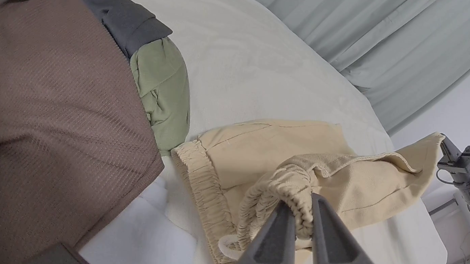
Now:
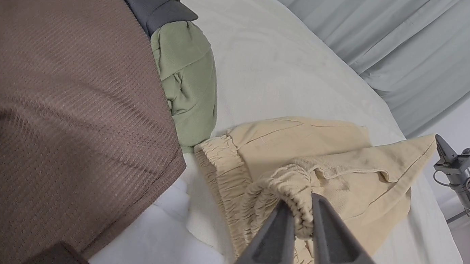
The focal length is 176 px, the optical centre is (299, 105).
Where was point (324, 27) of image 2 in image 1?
[304, 26]
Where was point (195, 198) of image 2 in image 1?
[172, 191]
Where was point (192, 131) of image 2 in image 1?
[169, 138]
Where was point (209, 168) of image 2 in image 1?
[183, 167]
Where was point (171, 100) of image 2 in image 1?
[150, 113]
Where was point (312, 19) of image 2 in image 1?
[292, 18]
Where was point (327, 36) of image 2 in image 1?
[308, 34]
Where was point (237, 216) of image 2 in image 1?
[206, 205]
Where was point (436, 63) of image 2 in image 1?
[416, 59]
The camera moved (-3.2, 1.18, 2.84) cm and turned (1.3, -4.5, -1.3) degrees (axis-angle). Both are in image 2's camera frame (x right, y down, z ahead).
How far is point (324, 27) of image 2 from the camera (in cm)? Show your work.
In image 1: (304, 26)
Lens distortion: small
With the camera's turn undone = (304, 26) rotated by (-1.3, 4.5, 1.3) degrees = (320, 31)
Parallax in x = 320 - 324 = -4 px, too small to triangulate
Estimated depth ≈ 110.5 cm
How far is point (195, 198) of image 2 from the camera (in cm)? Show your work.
In image 1: (172, 191)
Lens distortion: too large to triangulate
Estimated depth ≈ 11.7 cm
